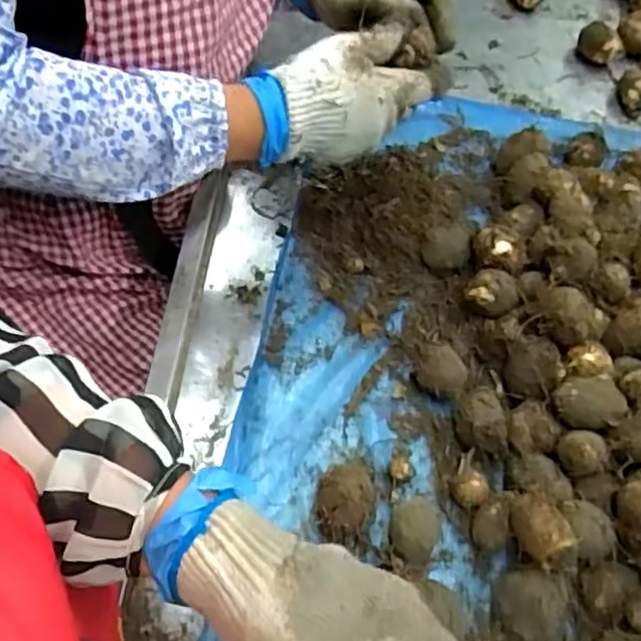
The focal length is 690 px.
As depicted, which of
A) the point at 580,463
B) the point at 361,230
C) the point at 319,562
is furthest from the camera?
the point at 361,230

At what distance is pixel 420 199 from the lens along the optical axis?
656 mm

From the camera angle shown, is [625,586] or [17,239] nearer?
[625,586]

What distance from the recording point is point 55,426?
32.4cm

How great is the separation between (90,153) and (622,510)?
44.0 cm

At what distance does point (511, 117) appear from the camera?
76.5cm

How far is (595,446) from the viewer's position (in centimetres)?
49.3

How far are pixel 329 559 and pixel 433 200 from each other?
44.2 centimetres

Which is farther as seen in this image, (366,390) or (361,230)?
(361,230)

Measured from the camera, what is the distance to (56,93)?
17.56 inches

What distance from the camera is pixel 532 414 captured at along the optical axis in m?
0.525

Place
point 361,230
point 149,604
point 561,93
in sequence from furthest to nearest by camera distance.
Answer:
point 561,93 > point 361,230 > point 149,604

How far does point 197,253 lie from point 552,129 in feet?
1.345

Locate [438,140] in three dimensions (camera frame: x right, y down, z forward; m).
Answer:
(0.120, -0.181, 0.743)

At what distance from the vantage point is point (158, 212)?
622mm

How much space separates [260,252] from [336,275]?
0.074 m

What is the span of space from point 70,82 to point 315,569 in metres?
0.347

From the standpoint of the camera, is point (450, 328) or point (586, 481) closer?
point (586, 481)

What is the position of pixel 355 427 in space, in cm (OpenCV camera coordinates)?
(2.8, 8.7, 54.4)

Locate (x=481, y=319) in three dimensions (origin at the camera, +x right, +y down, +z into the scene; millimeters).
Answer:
(135, 2, 595)

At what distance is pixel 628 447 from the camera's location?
490mm

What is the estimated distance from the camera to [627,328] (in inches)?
22.71

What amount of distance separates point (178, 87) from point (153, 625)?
0.365m
